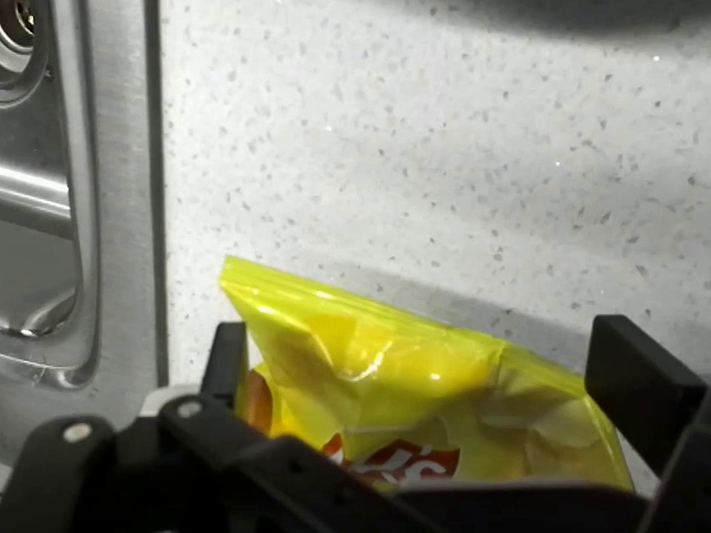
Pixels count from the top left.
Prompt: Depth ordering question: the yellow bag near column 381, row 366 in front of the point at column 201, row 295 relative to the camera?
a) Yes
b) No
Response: a)

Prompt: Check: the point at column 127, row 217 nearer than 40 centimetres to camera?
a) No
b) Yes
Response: b)

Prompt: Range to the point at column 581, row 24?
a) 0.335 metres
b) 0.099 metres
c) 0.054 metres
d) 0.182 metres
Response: d)

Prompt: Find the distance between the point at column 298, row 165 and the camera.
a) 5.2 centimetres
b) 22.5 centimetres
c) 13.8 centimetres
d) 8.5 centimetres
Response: b)

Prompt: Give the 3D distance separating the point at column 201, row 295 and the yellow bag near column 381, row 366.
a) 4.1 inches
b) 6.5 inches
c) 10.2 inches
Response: a)

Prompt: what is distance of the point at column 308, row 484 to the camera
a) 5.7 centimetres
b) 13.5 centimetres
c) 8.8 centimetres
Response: c)

